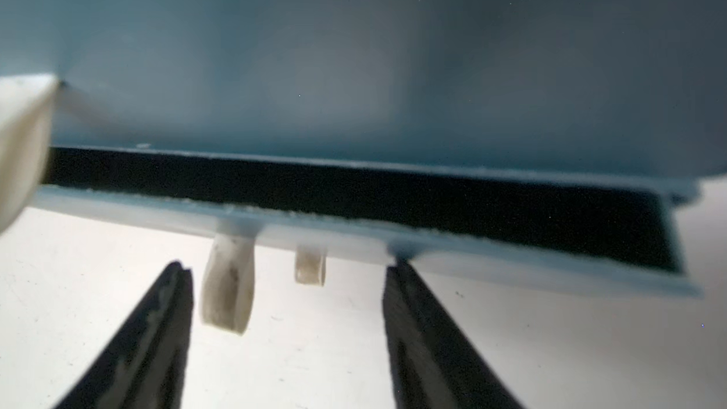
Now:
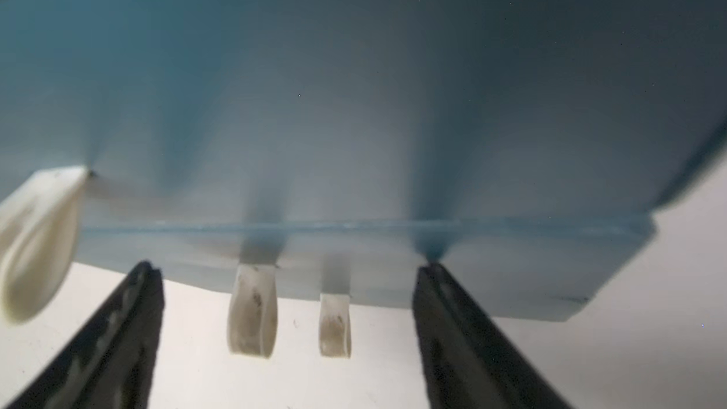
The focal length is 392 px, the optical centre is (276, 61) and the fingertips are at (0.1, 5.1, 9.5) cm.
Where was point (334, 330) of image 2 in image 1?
[309, 260]
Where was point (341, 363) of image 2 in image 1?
[315, 291]
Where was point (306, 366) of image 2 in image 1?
[282, 298]
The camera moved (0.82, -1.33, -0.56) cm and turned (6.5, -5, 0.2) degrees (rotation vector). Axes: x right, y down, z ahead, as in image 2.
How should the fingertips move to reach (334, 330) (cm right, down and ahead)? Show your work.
Same point in image 1: (309, 260)
Lens distortion: small, but non-square pixels can throw off triangulation
Depth: about 16.3 cm
Right of the camera: about 2.4 cm
Down from the camera: about 10.5 cm
Offset = (right, down, depth) - fingertips = (2.4, 10.5, 16.3) - (0.1, 5.1, 9.5) = (2.3, 5.4, 6.8) cm
Would closing now pinch that exact spot? no
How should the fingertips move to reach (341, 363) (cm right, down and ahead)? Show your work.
Same point in image 1: (315, 291)
Lens distortion: small, but non-square pixels can throw off triangulation
Depth: about 19.4 cm
Right of the camera: about 3.2 cm
Down from the camera: about 14.0 cm
Offset = (right, down, depth) - fingertips = (3.2, 14.0, 19.4) - (0.1, 5.1, 9.5) = (3.1, 8.9, 9.9) cm
Would closing now pinch that exact spot? no
